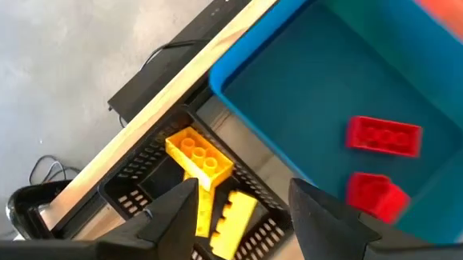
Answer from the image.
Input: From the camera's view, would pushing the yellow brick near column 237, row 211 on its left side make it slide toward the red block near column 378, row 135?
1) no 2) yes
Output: 2
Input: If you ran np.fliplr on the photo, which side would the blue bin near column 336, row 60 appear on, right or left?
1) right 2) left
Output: 2
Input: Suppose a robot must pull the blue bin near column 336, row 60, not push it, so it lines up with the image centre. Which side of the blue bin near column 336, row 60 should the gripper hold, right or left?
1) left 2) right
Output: 1
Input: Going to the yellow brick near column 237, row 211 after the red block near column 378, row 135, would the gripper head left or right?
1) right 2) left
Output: 2
